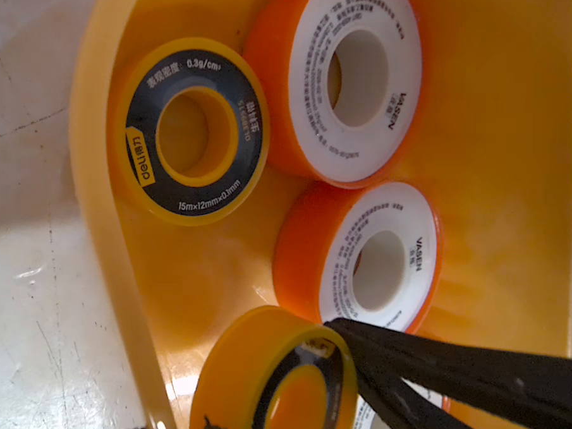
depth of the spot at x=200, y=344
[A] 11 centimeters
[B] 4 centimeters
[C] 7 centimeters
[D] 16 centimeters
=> D
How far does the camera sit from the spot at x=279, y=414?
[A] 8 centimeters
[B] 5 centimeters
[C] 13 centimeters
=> C
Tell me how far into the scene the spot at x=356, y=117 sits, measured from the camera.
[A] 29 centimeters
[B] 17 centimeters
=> B
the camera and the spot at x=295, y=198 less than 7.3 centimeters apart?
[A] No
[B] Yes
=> A
